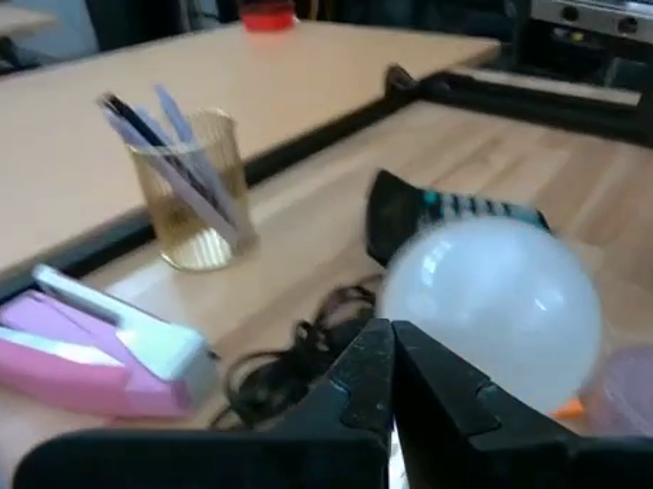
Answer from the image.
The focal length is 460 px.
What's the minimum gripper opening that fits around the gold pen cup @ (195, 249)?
It measures about 7 cm.
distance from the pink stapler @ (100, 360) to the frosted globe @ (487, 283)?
Around 21 cm, point to point.
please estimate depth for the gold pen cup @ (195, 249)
Its depth is about 35 cm.
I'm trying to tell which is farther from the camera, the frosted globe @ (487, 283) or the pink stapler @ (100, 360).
The pink stapler is the farther one.
